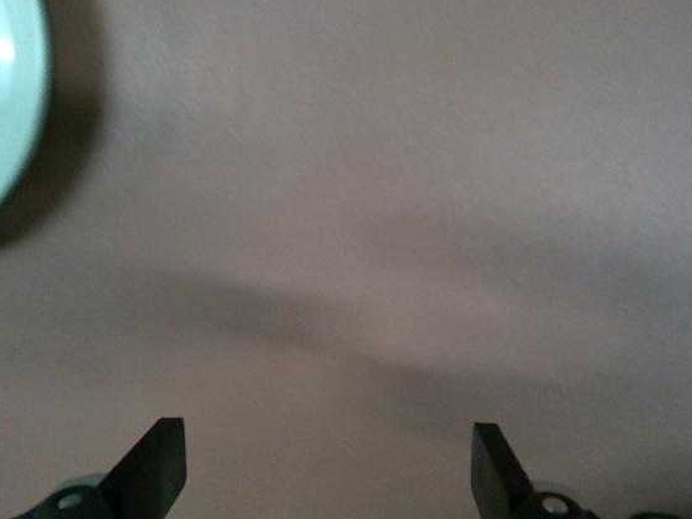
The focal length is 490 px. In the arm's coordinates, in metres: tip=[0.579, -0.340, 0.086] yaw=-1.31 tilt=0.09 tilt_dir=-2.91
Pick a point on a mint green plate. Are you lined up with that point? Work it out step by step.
Mint green plate: pixel (1, 73)
Spot straight below the gripper: (340, 350)
Offset right in the picture ≈ -0.151 m
Offset up in the picture ≈ 0.139 m
Picture right, in the arm's axes = (cos(yaw), sin(yaw)) = (cos(-1.31), sin(-1.31)) = (0.258, -0.966)
Picture up, in the arm's axes = (-sin(yaw), cos(yaw)) = (0.966, 0.258)
Move = offset right × picture right + offset up × picture up = -0.151 × (0.258, -0.966) + 0.139 × (0.966, 0.258) = (0.095, 0.182) m
Target = tip + move = (0.579, -0.340) + (0.095, 0.182) = (0.674, -0.158) m
Distance to move = √(0.095² + 0.182²) = 0.205 m
Lined up (within 0.02 m)? 0.205 ≥ 0.02, so no
